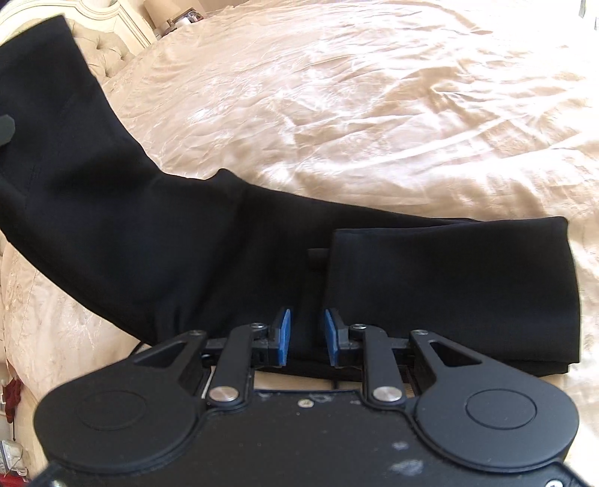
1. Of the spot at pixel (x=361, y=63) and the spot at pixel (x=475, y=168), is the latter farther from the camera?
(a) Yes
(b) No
(b) No
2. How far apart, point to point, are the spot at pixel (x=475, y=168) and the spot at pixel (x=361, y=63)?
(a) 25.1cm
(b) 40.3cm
(a) 25.1cm
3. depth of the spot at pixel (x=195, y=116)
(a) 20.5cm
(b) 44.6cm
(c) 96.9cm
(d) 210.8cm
(b) 44.6cm
